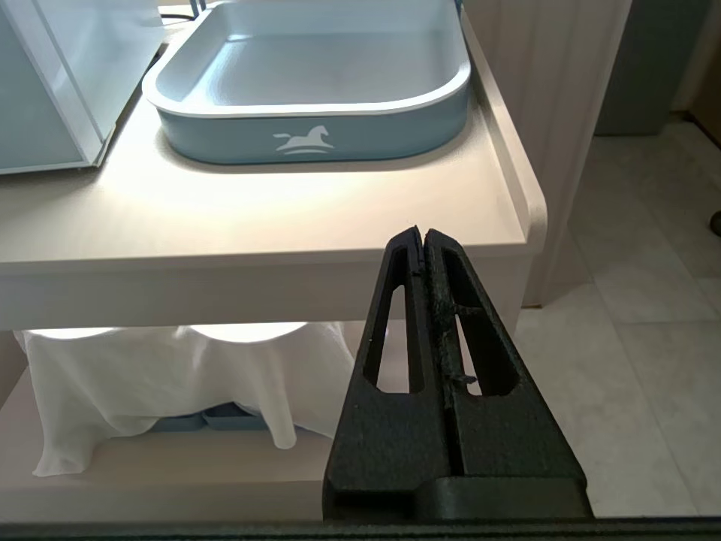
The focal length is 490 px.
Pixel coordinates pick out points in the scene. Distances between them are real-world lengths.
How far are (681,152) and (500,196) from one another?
6.249 ft

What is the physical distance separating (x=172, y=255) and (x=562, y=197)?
40.08 inches

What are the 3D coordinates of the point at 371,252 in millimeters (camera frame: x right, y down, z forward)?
(9, -14, 401)

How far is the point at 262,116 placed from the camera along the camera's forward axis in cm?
46.0

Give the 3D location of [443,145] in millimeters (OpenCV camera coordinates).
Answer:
(84, -127, 497)

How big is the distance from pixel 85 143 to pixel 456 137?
1.189ft

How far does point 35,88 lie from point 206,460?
58.6cm

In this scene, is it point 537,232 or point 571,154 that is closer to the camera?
point 537,232

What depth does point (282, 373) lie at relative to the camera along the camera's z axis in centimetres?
67.0

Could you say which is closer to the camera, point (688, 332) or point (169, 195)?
point (169, 195)

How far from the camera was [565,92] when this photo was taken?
0.996 meters

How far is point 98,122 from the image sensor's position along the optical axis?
508 mm

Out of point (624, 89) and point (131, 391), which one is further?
point (624, 89)

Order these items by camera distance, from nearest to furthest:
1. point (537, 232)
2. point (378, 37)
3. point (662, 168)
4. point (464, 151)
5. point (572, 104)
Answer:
point (537, 232) → point (464, 151) → point (378, 37) → point (572, 104) → point (662, 168)

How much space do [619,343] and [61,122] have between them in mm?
1369

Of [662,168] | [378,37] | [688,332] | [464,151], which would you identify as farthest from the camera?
[662,168]

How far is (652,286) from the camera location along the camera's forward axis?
1459 mm

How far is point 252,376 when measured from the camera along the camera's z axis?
67.5 cm

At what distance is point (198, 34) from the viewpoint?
0.636m

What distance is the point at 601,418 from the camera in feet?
3.925

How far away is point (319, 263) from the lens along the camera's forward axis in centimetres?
41.0

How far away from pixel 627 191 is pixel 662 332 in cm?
63.1

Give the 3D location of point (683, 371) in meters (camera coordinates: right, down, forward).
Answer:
(0.860, 0.270, 1.263)
